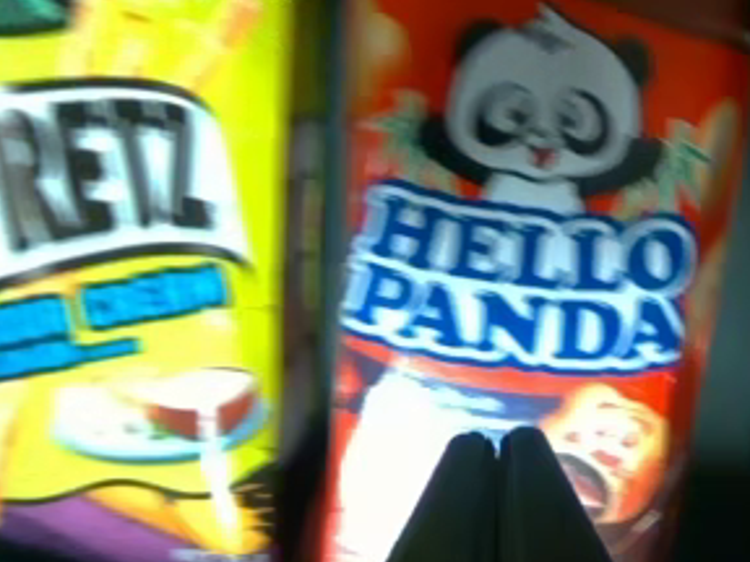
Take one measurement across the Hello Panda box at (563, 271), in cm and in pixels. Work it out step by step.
Physical size: about 6.4 cm
Opposite edges: (351, 249), (718, 287)
Apparent size = sqrt((718 - 351)^2 + (287 - 249)^2) = 369 px
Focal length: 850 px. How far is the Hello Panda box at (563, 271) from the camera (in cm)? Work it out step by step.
Distance from the camera = focal length * physical size / apparent size = 850 * 6.4 / 369 = 14.7 cm
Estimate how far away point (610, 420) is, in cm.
14.5
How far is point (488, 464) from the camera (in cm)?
8.5
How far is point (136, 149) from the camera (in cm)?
16.0
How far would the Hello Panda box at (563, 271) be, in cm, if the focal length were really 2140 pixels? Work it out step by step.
Distance from the camera = focal length * physical size / apparent size = 2140 * 6.4 / 369 = 37.1 cm
